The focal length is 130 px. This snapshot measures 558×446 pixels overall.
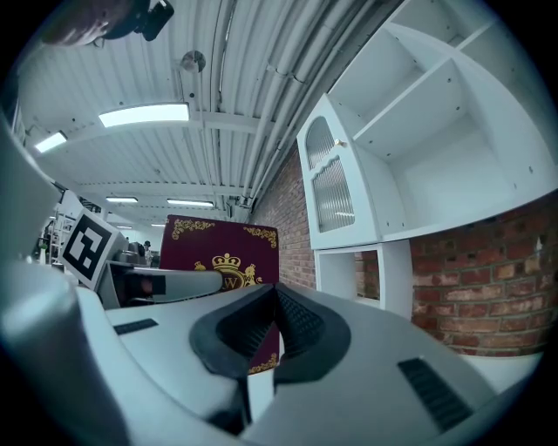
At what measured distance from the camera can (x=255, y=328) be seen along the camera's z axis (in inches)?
3.05

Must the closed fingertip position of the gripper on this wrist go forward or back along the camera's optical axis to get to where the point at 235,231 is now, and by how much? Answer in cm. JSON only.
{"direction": "forward", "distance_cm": 6.7}

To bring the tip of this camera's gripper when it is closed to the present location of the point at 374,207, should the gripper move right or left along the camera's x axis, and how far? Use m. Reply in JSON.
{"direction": "right", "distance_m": 0.256}

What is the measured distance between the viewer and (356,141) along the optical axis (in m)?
0.349

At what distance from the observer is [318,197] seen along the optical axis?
52.4cm

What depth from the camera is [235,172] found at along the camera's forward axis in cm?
270.4

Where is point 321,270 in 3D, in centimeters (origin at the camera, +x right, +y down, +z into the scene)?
(17.3, 19.8, 50.0)

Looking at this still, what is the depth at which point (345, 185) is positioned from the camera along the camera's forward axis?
1.258ft

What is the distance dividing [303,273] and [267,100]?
1.632m

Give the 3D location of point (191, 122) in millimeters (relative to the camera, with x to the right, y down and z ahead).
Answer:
(-1000, -1143, 1143)

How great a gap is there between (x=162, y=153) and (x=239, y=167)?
1487 mm

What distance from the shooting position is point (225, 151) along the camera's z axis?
6.769 feet

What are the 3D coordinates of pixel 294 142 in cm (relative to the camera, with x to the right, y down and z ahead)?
(19.6, -97.1, 147.2)

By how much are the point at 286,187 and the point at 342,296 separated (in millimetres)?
1397

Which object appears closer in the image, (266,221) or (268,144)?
(268,144)

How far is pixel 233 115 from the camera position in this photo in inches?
54.13

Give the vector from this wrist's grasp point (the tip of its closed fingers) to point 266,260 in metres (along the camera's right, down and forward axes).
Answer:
(-0.010, 0.002, 0.078)

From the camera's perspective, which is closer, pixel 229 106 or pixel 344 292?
pixel 344 292

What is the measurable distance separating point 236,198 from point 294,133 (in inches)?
100.78

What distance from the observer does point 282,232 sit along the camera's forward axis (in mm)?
1727

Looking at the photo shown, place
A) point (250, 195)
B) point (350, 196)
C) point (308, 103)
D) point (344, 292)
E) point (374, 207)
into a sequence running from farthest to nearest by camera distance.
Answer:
1. point (250, 195)
2. point (308, 103)
3. point (344, 292)
4. point (350, 196)
5. point (374, 207)

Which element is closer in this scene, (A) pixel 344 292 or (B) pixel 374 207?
(B) pixel 374 207

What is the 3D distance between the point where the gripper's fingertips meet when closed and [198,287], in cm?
8.6

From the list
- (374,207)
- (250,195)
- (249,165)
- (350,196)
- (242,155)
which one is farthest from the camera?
(250,195)

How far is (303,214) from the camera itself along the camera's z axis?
4.021 feet

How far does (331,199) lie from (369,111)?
52.8 centimetres

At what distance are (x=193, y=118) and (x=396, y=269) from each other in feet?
6.700
